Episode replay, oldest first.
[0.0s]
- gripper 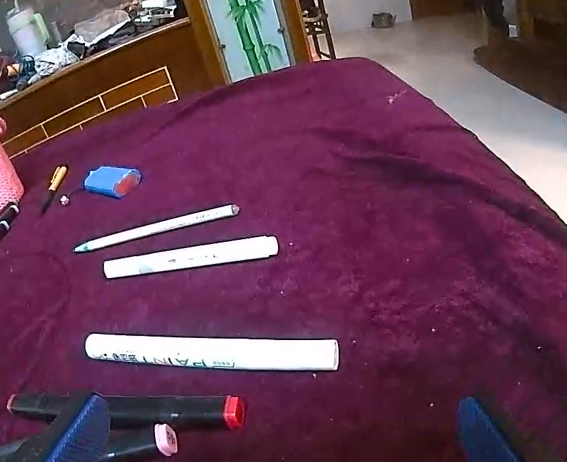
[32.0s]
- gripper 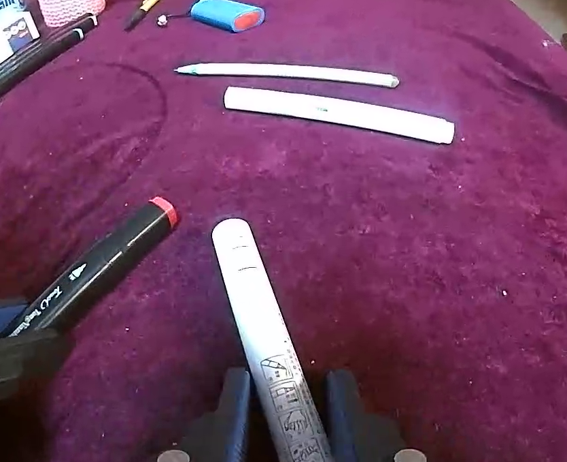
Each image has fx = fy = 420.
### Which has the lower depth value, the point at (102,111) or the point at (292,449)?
the point at (292,449)

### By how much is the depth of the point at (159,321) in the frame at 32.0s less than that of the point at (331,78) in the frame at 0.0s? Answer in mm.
373 millimeters

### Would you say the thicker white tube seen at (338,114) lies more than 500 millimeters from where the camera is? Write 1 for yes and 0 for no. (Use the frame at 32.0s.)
0

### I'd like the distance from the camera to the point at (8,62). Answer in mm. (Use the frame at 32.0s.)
317 millimeters

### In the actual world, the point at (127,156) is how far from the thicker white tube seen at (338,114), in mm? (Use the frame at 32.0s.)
115 millimeters

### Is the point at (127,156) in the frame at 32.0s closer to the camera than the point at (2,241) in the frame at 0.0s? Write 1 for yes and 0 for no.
1

